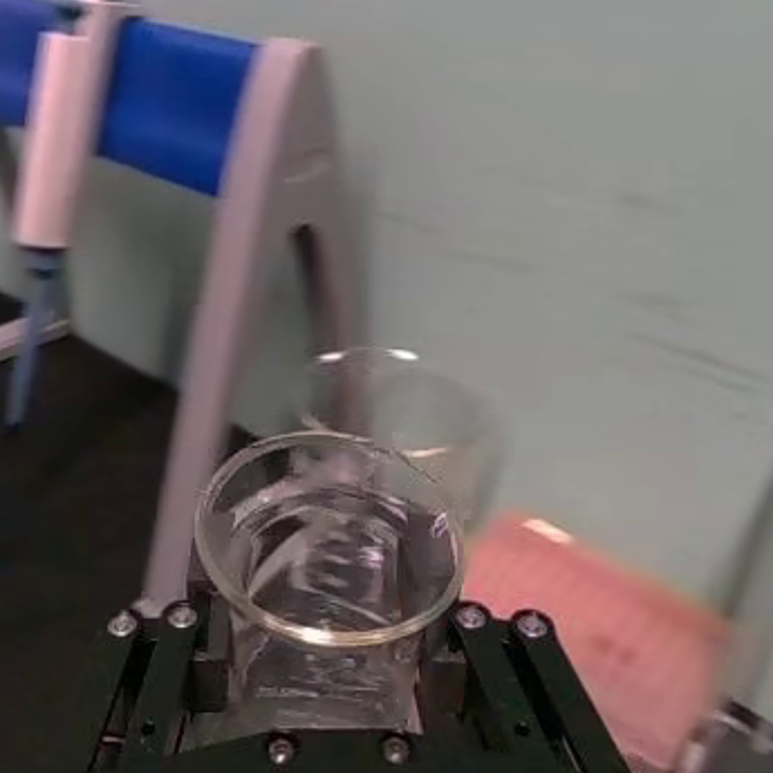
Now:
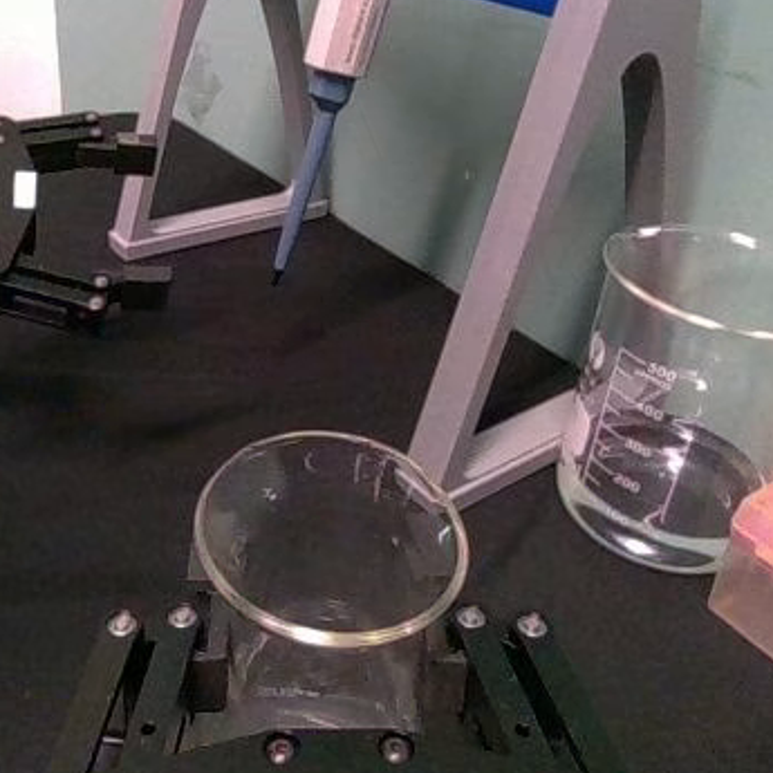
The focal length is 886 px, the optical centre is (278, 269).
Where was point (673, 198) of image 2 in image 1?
[347, 323]
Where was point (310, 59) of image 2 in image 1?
[18, 234]
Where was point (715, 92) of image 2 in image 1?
[374, 229]
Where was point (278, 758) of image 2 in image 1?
on the gripper
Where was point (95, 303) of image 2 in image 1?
out of view
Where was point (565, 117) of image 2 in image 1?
[241, 287]
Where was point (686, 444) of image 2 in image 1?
[375, 541]
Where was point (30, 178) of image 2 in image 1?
out of view
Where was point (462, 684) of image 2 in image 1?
on the gripper
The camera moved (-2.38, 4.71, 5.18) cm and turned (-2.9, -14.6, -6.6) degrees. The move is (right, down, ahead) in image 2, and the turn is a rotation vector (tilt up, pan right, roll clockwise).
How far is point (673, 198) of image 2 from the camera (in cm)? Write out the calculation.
Same point in image 1: (347, 323)
Lens distortion: small
Without the rotation = (347, 323) rotated by (2.9, 14.6, 6.6) degrees = (579, 301)
Parallax in y = 301 - 198 = 103 px
Pixels from centre = 301 - 269 = 32 px
Depth = (focal length * move down - pixels from centre * move ahead) / parallax = (886 * 4.71 - 32 * 5.18) / 103 = (4173.06 - 165.76) / 103 = 4007.3 / 103 = 38.9 cm
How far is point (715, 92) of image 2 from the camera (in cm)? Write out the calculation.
Same point in image 1: (374, 229)
Lens distortion: small
Without the rotation = (374, 229) rotated by (2.9, 14.6, 6.6) degrees = (622, 205)
Parallax in y = 205 - 92 = 113 px
Pixels from centre = 205 - 269 = -64 px
Depth = (focal length * move down - pixels from centre * move ahead) / parallax = (886 * 4.71 - (-64) * 5.18) / 113 = (4173.06 - (-331.52)) / 113 = 4504.58 / 113 = 39.9 cm
